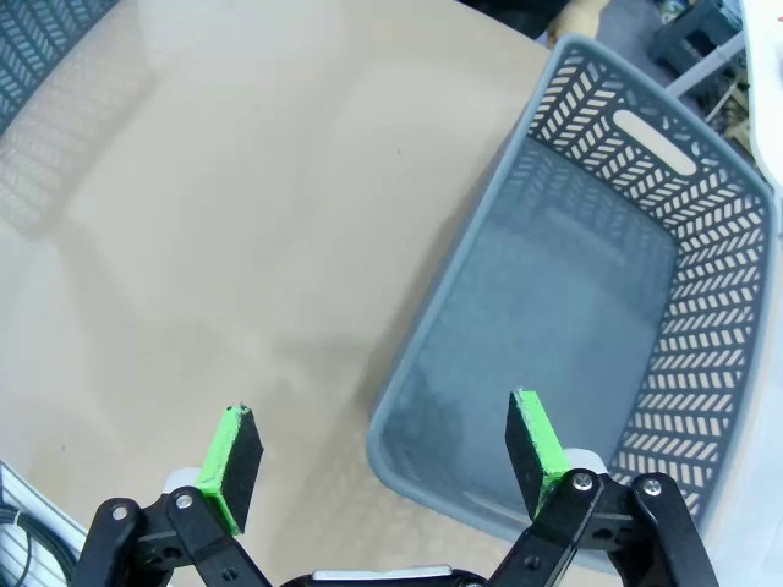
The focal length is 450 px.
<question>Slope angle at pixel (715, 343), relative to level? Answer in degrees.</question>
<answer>Roughly 89°</answer>
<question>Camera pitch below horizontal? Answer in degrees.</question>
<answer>Roughly 77°</answer>
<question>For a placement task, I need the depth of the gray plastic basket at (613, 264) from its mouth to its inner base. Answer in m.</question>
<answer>Roughly 0.122 m</answer>
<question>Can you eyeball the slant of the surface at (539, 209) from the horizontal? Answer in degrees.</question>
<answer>Roughly 0°</answer>
